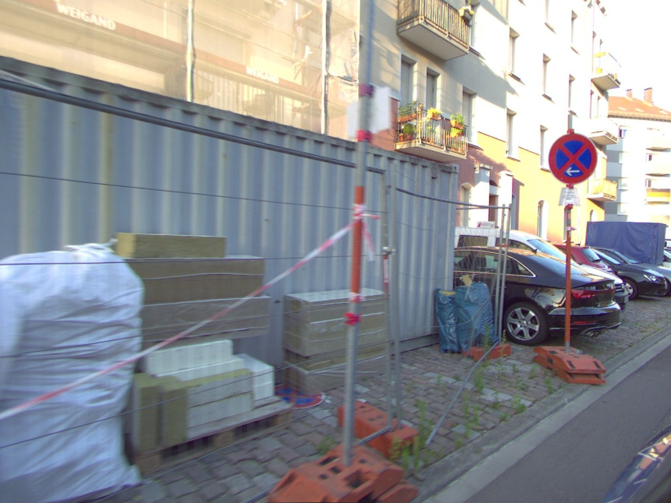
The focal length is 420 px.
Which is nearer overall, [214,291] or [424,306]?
[214,291]

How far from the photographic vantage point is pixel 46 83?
4.66 ft

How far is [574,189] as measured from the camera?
79.3 feet

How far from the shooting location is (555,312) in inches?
239

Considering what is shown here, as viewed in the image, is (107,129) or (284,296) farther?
(284,296)

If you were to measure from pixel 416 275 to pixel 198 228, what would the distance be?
10.5 feet

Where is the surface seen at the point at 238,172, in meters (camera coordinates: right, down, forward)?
(-0.90, -0.71, 3.83)

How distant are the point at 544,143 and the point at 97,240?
23.2 meters

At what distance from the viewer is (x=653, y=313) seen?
9.60 meters

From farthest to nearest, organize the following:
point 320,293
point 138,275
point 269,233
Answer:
point 320,293
point 269,233
point 138,275

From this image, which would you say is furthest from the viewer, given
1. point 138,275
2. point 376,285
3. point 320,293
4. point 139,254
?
point 376,285

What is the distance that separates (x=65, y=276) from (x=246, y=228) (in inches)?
74.8

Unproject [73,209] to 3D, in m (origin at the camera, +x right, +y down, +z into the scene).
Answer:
(-1.88, -0.29, 2.90)

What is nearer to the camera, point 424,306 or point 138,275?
point 138,275

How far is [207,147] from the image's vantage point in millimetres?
3598

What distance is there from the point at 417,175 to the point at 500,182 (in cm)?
1370

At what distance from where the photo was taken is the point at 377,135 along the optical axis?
2226mm

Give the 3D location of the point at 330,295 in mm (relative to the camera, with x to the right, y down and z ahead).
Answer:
(-56, 445, 4415)

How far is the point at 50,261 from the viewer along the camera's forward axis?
2246mm

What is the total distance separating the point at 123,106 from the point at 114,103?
0.12 feet

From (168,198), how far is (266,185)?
0.98m

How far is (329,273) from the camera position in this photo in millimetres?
4693

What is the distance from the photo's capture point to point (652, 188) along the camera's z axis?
48.2 metres
